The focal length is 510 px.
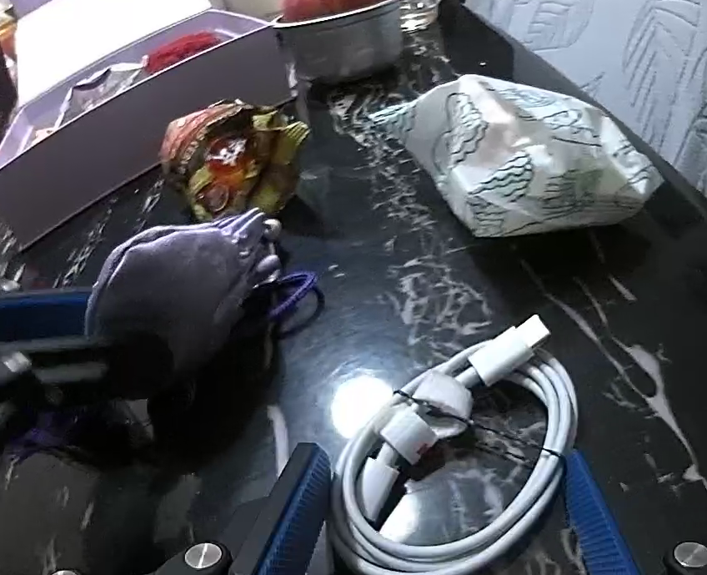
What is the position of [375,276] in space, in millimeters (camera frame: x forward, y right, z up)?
(189, 8, 4)

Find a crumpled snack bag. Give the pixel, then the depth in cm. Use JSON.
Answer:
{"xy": [234, 155], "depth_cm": 21.0}

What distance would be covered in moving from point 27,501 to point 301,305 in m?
0.13

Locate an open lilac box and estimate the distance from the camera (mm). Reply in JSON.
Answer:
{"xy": [126, 97], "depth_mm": 289}

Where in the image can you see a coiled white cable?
(459, 457)

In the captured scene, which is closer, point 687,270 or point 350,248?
point 687,270

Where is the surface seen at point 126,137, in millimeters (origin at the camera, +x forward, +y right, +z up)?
(304, -151, 97)

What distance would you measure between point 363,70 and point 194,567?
317mm

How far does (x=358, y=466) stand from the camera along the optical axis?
0.13 m

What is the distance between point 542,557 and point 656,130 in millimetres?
360

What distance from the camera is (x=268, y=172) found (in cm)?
21.9

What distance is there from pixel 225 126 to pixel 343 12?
138mm

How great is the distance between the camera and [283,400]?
0.518ft

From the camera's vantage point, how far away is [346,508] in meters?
0.12

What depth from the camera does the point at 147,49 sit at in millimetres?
458

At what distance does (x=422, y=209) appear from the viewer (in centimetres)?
21.3

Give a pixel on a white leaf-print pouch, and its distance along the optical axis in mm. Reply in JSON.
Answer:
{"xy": [526, 163], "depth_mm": 151}

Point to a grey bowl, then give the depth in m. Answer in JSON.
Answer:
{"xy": [338, 26], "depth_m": 0.295}

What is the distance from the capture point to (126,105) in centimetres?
29.3

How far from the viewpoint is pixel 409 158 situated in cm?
24.6

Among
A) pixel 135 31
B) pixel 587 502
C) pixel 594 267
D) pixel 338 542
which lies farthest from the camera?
pixel 135 31

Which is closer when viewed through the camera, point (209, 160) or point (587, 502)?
point (587, 502)
